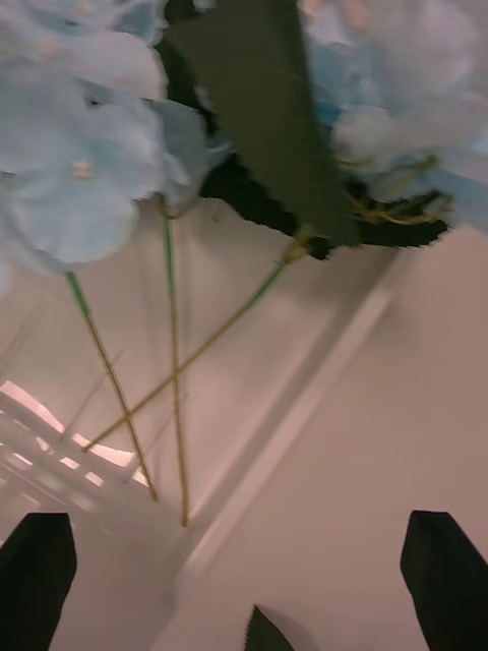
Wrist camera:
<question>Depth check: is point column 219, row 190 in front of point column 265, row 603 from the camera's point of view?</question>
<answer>yes</answer>
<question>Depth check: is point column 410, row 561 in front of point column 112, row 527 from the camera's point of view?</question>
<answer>yes</answer>
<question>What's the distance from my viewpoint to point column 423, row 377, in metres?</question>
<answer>0.286 m</answer>
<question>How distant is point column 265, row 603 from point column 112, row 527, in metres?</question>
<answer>0.123 m</answer>
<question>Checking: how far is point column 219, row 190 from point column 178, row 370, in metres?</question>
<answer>0.118 m</answer>
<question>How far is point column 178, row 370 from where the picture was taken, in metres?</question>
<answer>0.266 m</answer>
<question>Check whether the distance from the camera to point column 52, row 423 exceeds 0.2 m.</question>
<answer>yes</answer>
